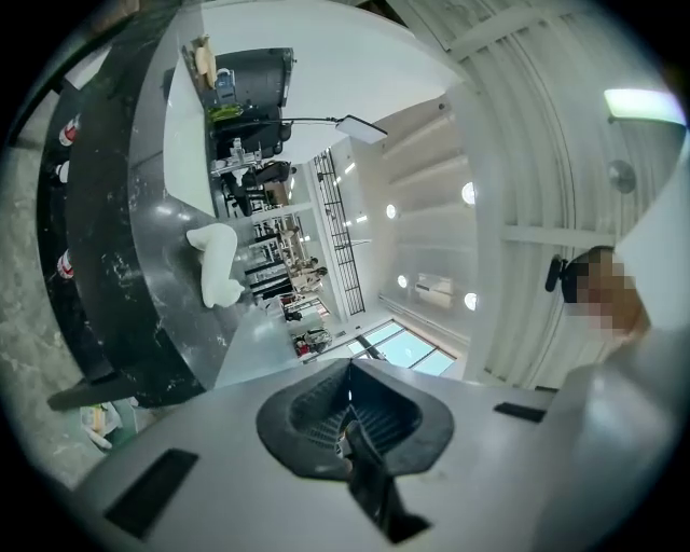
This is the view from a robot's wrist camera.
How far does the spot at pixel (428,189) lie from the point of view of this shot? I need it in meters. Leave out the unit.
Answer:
5.21
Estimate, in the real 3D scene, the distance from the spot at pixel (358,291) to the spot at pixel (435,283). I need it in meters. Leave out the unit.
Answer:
3.42
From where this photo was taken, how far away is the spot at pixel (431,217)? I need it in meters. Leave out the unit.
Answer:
5.38
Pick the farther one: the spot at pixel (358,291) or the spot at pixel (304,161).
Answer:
spot at pixel (358,291)
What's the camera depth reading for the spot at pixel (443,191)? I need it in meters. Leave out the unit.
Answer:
4.72
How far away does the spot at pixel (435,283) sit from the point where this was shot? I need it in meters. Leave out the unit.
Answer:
5.61
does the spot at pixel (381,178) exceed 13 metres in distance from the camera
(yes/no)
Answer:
no
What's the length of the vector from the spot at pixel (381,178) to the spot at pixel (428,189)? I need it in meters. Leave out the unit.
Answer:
2.37
